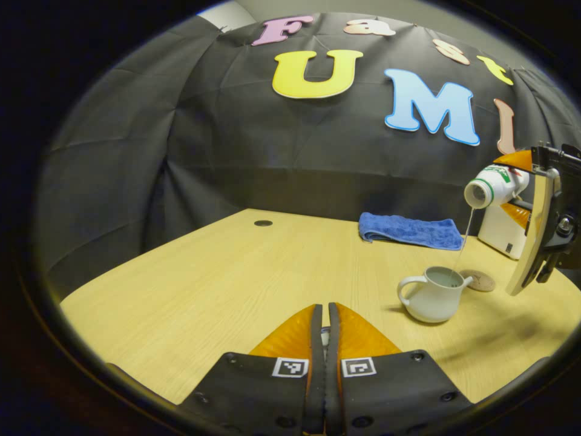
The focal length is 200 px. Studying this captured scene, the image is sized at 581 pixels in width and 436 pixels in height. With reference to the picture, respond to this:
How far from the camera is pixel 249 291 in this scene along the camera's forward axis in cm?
27.9

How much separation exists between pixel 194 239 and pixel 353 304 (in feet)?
1.371

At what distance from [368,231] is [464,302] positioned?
341mm

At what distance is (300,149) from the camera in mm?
638

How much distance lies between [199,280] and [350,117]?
0.690m

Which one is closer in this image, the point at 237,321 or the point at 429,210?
the point at 237,321

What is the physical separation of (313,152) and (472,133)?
63.9cm

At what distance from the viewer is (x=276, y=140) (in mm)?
642

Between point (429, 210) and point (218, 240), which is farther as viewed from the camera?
point (429, 210)

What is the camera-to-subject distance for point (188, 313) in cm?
21.2

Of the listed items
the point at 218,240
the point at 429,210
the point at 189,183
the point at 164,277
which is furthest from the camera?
the point at 189,183

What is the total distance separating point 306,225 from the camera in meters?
0.617

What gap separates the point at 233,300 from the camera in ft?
0.833

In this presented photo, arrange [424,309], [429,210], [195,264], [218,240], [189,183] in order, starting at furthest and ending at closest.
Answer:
1. [189,183]
2. [429,210]
3. [218,240]
4. [195,264]
5. [424,309]

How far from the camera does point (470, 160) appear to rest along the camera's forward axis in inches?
17.33

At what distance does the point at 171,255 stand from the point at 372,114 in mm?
767

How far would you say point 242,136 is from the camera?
0.652 m

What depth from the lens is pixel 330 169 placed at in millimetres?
630

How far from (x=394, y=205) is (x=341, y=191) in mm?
199

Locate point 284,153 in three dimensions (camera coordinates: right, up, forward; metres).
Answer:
(-0.027, 0.261, 0.653)

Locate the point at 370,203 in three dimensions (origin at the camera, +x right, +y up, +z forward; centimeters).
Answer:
(27.4, 6.0, 62.1)

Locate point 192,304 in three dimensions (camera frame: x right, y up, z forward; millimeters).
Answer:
(-153, -143, 232)

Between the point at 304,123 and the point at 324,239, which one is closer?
the point at 324,239
